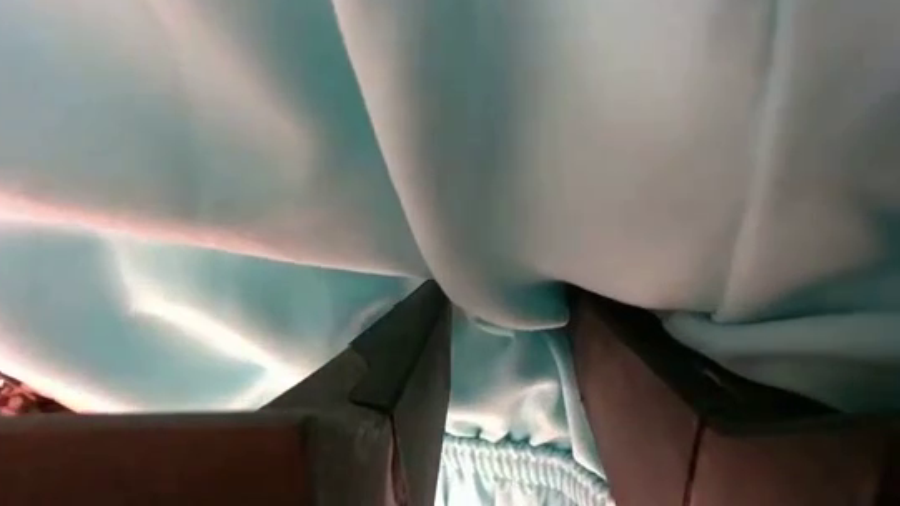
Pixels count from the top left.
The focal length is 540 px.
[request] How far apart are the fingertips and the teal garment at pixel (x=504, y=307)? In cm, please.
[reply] About 1.0 cm.
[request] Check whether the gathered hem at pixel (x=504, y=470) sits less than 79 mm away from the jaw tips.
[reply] Yes.
